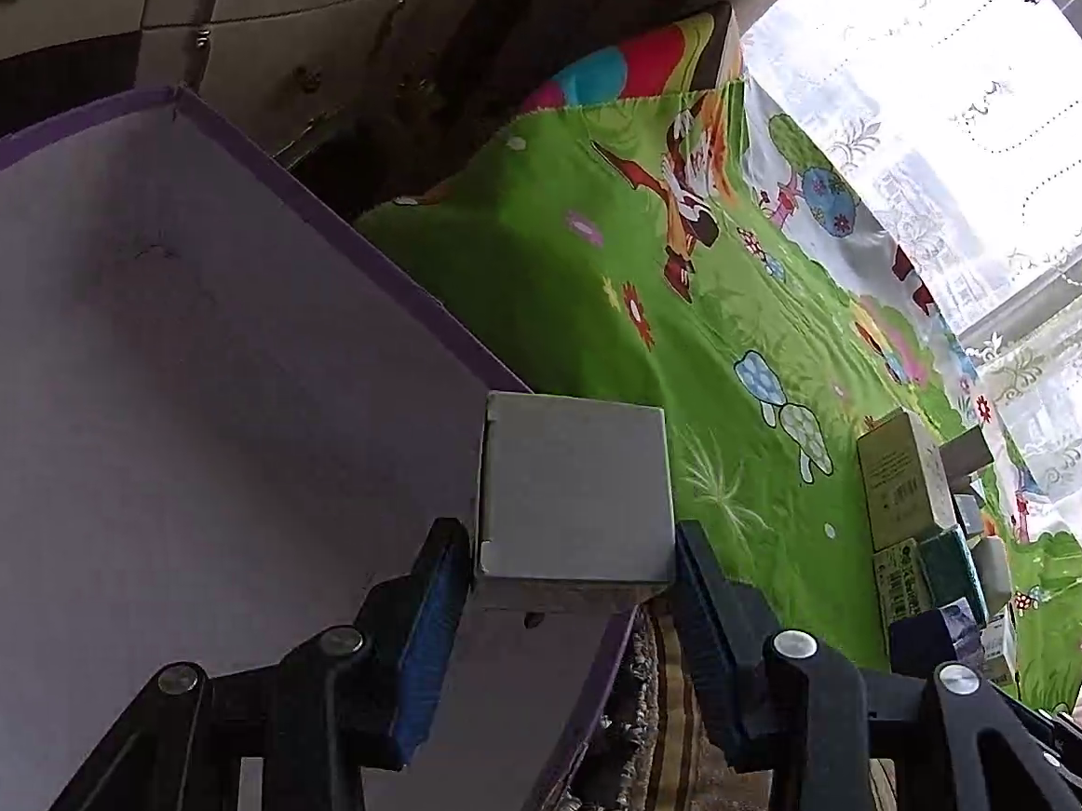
Question: Does the white box @ <572, 495> surpass 2 cm in width? (yes/no)
Answer: Yes

Question: Please report the distance between the lens and the purple box @ <108, 390>. (in centimetres) No need to be exact.
Answer: 22 cm

Question: How much distance separates the camera from the white box @ <572, 495>? (in centimetres) No need to be exact.
Answer: 11 cm

